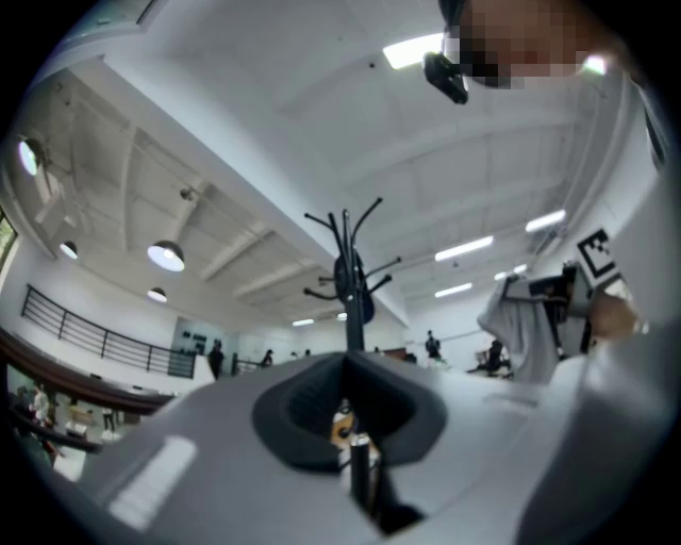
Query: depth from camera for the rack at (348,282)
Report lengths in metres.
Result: 0.474
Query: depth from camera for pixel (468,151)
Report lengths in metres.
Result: 1.857
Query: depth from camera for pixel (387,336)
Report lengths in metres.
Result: 5.883
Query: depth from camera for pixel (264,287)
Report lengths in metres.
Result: 5.104
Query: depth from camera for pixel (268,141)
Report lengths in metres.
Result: 1.155
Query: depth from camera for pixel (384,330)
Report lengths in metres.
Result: 6.024
